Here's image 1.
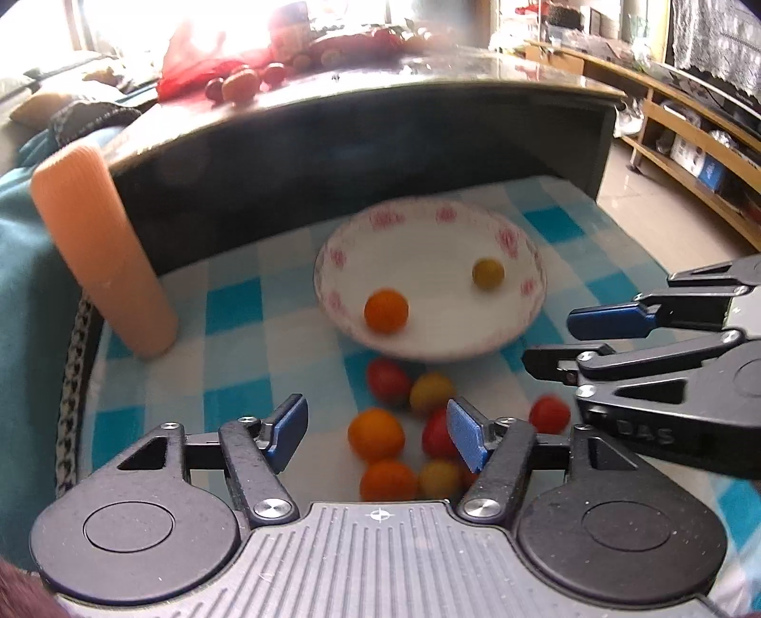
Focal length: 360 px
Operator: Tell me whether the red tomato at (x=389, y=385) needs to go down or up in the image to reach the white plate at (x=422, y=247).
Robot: up
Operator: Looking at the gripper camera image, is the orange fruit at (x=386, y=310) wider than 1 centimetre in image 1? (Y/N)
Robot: Y
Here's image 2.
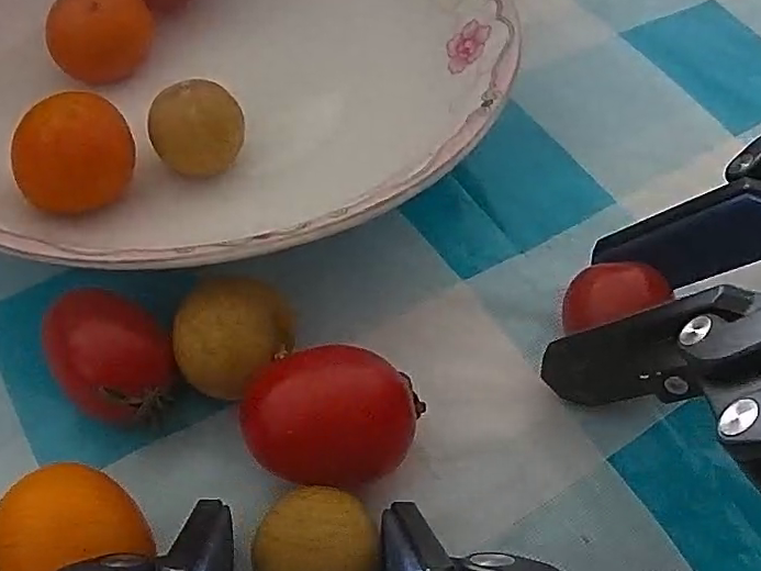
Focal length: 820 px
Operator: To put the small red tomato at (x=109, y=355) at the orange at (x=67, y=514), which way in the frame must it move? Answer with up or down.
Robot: down
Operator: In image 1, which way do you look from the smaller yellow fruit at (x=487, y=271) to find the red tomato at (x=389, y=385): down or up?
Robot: down
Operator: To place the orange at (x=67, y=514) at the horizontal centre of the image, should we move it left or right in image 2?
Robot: right
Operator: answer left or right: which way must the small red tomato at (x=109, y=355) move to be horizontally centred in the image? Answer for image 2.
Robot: right
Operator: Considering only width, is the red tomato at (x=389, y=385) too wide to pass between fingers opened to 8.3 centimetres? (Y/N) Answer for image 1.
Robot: N
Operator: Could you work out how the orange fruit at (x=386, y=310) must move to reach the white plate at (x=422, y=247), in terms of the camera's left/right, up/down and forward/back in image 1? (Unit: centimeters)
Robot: right: 3.3, up: 5.8 and forward: 6.8
